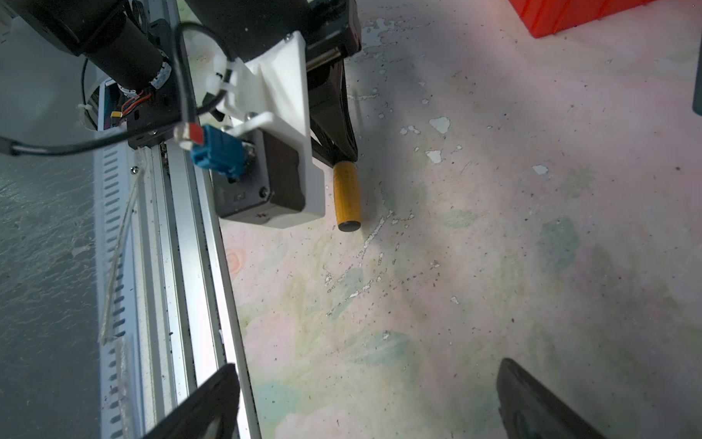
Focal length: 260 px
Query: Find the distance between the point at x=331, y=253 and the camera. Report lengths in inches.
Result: Its depth is about 9.6 in.
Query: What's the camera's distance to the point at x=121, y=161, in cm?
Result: Around 32.6 cm.
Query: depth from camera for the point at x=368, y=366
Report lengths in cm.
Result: I'd estimate 20.7 cm.
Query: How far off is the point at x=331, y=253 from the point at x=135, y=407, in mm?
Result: roughly 208 mm
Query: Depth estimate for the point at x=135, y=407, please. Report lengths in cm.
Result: 23.0 cm, roughly.
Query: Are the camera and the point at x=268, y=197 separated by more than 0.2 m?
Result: Nope
